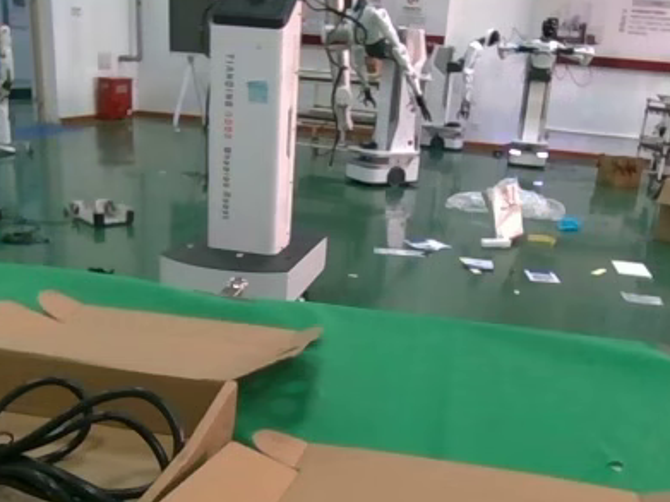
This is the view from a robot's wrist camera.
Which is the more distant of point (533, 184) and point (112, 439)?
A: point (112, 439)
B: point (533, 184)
B: point (533, 184)
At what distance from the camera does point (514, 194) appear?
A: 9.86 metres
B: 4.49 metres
B: 4.49 metres
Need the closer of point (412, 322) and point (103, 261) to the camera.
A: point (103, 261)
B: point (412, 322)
B: point (412, 322)
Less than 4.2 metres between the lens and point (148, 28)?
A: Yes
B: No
B: No
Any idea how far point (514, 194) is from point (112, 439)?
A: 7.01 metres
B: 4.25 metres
B: 4.25 metres
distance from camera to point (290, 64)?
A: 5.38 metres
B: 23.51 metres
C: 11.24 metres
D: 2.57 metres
D: 2.57 metres
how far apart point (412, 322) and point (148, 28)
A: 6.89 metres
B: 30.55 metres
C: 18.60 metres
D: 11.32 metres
A: 6.89 metres
